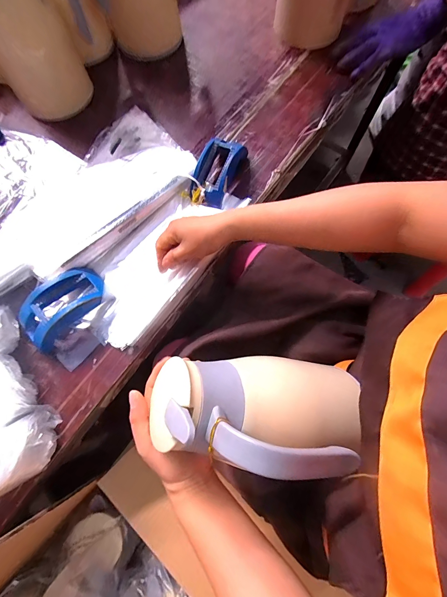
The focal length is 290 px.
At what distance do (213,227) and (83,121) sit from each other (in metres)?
0.42

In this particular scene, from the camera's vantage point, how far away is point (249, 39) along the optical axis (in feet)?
2.07

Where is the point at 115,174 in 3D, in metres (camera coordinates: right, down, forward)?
(-0.191, -0.220, 0.510)

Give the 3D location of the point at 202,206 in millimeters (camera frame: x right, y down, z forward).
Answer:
(-37, -158, 496)

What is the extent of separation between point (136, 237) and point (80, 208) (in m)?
0.12

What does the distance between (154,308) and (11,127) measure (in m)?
0.47

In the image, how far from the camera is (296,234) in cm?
36.6

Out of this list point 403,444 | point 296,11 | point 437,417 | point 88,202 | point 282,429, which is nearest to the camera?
point 437,417

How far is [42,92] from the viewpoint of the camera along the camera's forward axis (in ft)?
1.73

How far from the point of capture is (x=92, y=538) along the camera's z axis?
17.65 inches

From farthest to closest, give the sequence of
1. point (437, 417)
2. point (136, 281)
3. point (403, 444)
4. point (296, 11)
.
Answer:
point (296, 11) → point (136, 281) → point (403, 444) → point (437, 417)

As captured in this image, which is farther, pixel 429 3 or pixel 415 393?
pixel 429 3

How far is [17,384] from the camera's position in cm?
37.0

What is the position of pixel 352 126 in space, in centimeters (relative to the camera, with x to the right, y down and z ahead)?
(56.3, -75.0, 126.0)

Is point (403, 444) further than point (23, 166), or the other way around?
point (23, 166)

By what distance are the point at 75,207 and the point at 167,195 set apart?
170 mm

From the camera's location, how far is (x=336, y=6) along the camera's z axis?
0.62 metres

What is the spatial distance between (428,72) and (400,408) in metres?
0.74

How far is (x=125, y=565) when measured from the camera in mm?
516

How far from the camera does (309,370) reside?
1.202ft

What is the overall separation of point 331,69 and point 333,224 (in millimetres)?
454

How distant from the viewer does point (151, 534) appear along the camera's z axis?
1.537 ft

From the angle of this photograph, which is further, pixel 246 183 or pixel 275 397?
pixel 246 183
